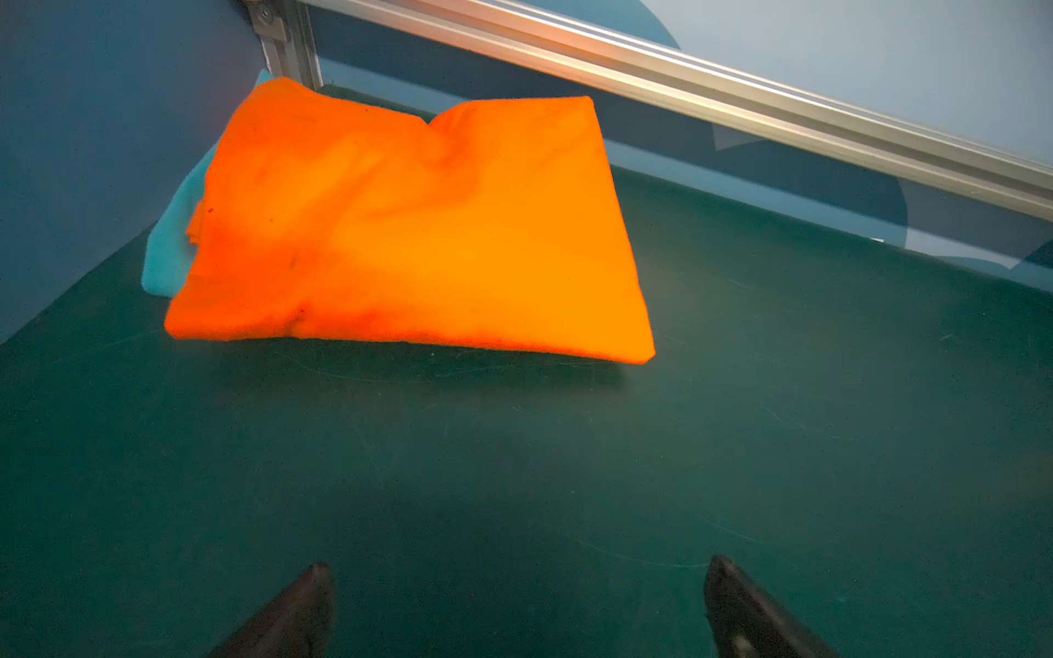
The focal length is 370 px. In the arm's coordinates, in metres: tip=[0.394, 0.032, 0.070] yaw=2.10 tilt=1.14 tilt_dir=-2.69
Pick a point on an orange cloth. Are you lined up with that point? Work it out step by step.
Orange cloth: at (374, 225)
Going straight down, the gripper lands at: (489, 593)
Gap right in the picture ≈ -0.066 m
Gap up in the picture ≈ 0.130 m
Picture right, in the arm's axes = (cos(yaw), sin(yaw)) = (cos(2.10), sin(2.10)) = (-0.505, 0.863)
Picture up, in the arm's axes = (-sin(yaw), cos(yaw)) = (-0.863, -0.505)
Move = gap right * picture right + gap up * picture up = -0.066 * (-0.505, 0.863) + 0.130 * (-0.863, -0.505) = (-0.079, -0.123) m
New position = tip + move = (0.394, 0.032) + (-0.079, -0.123) = (0.315, -0.091) m
Distance to move = sqrt((-0.079)^2 + (-0.123)^2) = 0.146 m
Lined up (within 0.02 m)? 0.146 >= 0.02, so no
